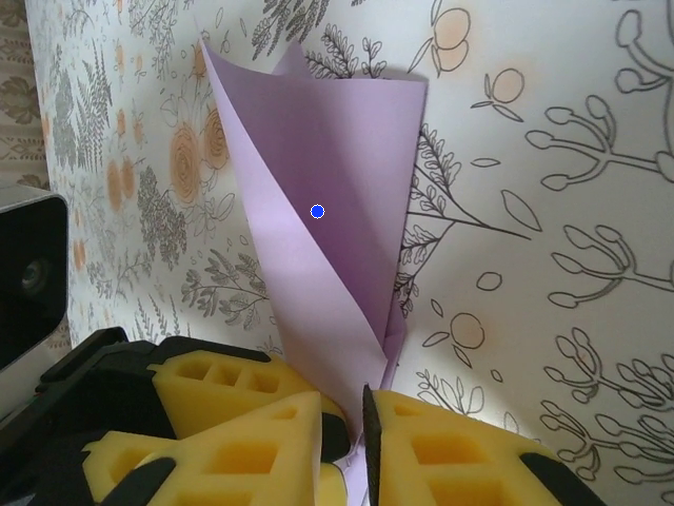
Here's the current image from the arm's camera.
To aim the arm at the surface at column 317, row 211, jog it 0.3 inches left and 1.2 inches up.
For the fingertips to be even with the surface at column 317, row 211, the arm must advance 1.8 inches.
